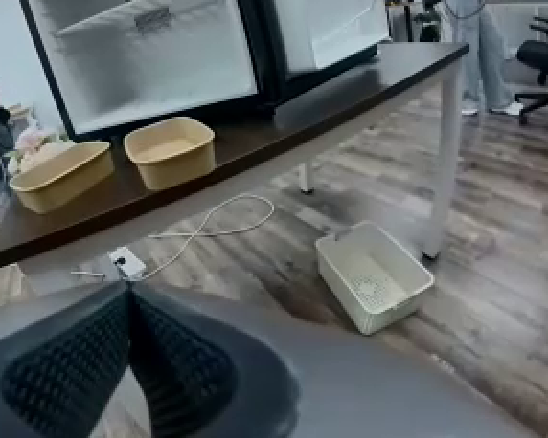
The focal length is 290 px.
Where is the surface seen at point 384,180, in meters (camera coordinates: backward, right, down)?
(-1.720, 0.613, -0.190)

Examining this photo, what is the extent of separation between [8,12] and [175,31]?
10.984 feet

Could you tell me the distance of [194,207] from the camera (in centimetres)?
40.1

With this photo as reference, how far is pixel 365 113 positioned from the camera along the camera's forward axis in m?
0.546

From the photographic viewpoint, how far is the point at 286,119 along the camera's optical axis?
500mm

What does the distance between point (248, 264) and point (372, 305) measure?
0.509 m

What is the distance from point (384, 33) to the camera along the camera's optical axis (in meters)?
0.613

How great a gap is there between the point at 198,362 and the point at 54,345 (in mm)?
37

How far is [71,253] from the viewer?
0.317m

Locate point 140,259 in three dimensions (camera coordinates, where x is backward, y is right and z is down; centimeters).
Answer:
(-134.8, -62.6, 22.3)

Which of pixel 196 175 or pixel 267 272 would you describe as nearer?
pixel 196 175

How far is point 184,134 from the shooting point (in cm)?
46.3

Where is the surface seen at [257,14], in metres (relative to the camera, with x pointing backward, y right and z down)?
(-0.389, 0.000, -0.306)

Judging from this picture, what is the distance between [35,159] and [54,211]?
0.668 feet

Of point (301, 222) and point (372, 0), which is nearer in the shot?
point (372, 0)

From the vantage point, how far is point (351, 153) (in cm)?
199.8

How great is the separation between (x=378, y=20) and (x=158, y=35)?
518 mm

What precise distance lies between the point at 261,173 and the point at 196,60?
15.16 inches

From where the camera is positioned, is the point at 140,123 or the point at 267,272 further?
the point at 267,272

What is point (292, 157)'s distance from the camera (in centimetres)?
47.3

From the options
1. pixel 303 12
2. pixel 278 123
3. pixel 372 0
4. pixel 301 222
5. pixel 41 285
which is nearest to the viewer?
pixel 41 285

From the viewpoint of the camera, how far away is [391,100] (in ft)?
1.927

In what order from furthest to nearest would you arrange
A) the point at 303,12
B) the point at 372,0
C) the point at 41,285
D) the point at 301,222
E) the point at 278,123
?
the point at 301,222 → the point at 372,0 → the point at 278,123 → the point at 303,12 → the point at 41,285
